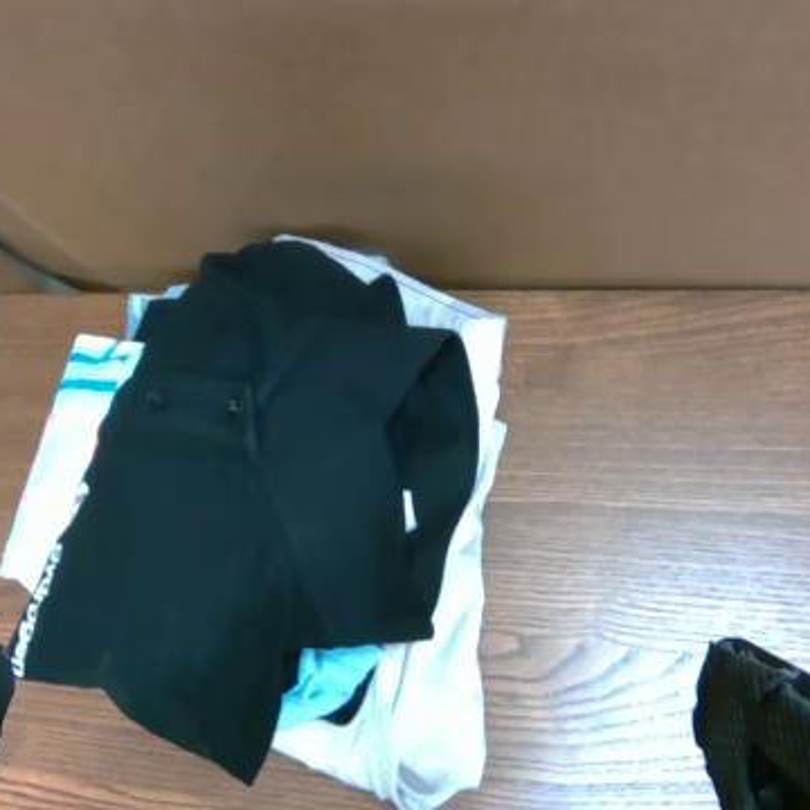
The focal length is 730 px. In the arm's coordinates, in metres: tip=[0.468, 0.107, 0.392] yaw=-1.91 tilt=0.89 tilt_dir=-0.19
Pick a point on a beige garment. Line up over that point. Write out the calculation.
Beige garment: pixel (433, 689)
Spot straight below the gripper: (461, 721)
Gap right in the image ≈ -0.015 m
Gap up in the image ≈ 0.017 m
Image right, in the arm's axes = (cos(yaw), sin(yaw)) = (cos(-1.91), sin(-1.91)) = (-0.333, -0.943)
Image up, in the arm's axes = (-sin(yaw), cos(yaw)) = (0.943, -0.333)
Move = gap right × image right + gap up × image up = -0.015 × (-0.333, -0.943) + 0.017 × (0.943, -0.333) = (0.021, 0.008) m
Target = tip + move = (0.468, 0.107) + (0.021, 0.008) = (0.489, 0.115) m
Distance to move = √(0.021² + 0.008²) = 0.022 m
Already lined up (within 0.02 m)? 0.022 ≥ 0.02, so no
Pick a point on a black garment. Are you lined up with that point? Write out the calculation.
Black garment: pixel (262, 518)
Spot straight below the gripper: (461, 721)
Gap right in the image ≈ -0.080 m
Gap up in the image ≈ 0.082 m
Image right, in the arm's axes = (cos(yaw), sin(yaw)) = (cos(-1.91), sin(-1.91)) = (-0.333, -0.943)
Image up, in the arm's axes = (-sin(yaw), cos(yaw)) = (0.943, -0.333)
Move = gap right × image right + gap up × image up = -0.080 × (-0.333, -0.943) + 0.082 × (0.943, -0.333) = (0.104, 0.048) m
Target = tip + move = (0.468, 0.107) + (0.104, 0.048) = (0.572, 0.155) m
Distance to move = √(0.104² + 0.048²) = 0.115 m
Lined up (within 0.02 m)? 0.115 ≥ 0.02, so no
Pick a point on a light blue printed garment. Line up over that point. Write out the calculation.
Light blue printed garment: pixel (93, 372)
Spot straight below the gripper: (461, 721)
Gap right in the image ≈ -0.208 m
Gap up in the image ≈ 0.194 m
Image right, in the arm's axes = (cos(yaw), sin(yaw)) = (cos(-1.91), sin(-1.91)) = (-0.333, -0.943)
Image up, in the arm's axes = (-sin(yaw), cos(yaw)) = (0.943, -0.333)
Move = gap right × image right + gap up × image up = -0.208 × (-0.333, -0.943) + 0.194 × (0.943, -0.333) = (0.252, 0.132) m
Target = tip + move = (0.468, 0.107) + (0.252, 0.132) = (0.720, 0.239) m
Distance to move = √(0.252² + 0.132²) = 0.284 m
Already lined up (within 0.02 m)? 0.284 ≥ 0.02, so no
